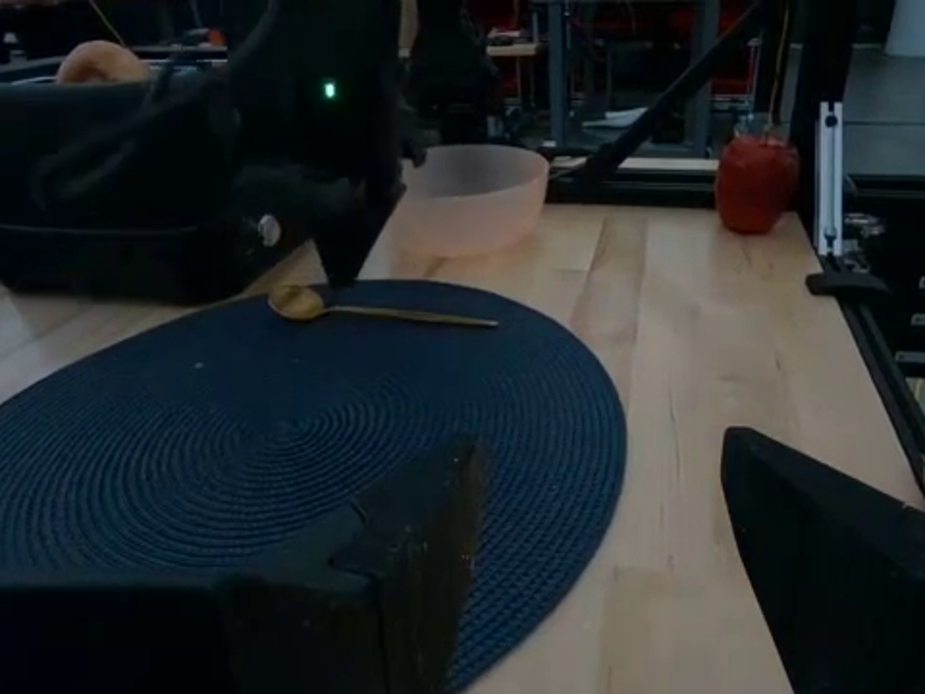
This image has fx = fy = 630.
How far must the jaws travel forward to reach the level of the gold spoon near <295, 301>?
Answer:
365 millimeters.
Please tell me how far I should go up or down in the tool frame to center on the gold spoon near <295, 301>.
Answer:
Down by 70 millimeters.
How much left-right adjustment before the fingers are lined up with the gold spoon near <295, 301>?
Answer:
Left by 211 millimeters.
